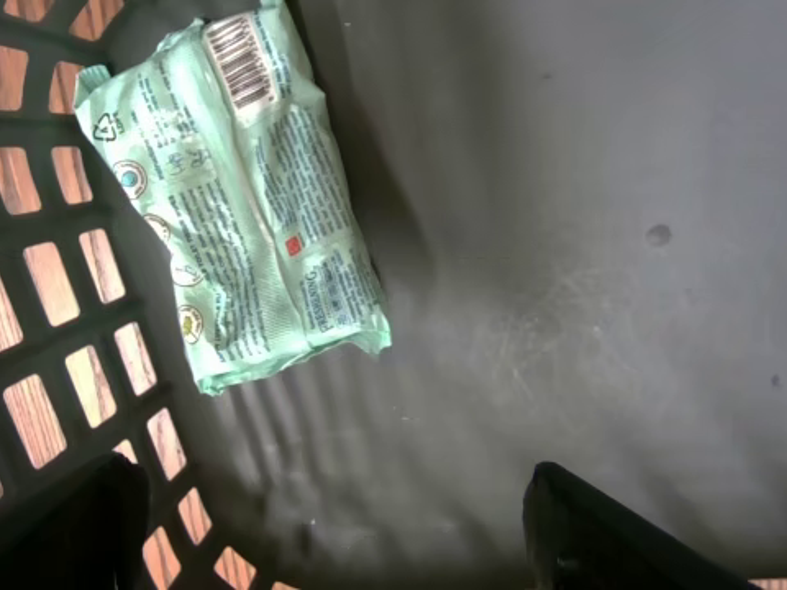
Question: Is the green packet located at x=205, y=128 sitting left or right of the fingertips?
Answer: Left

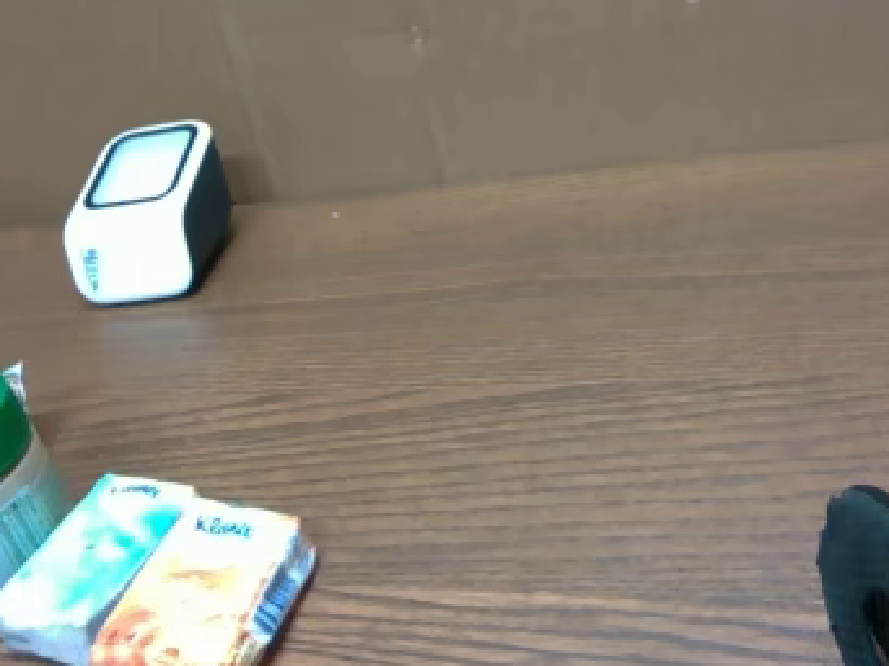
Question: Is the teal packet located at x=53, y=605 sitting left or right of the fingertips?
Answer: Left

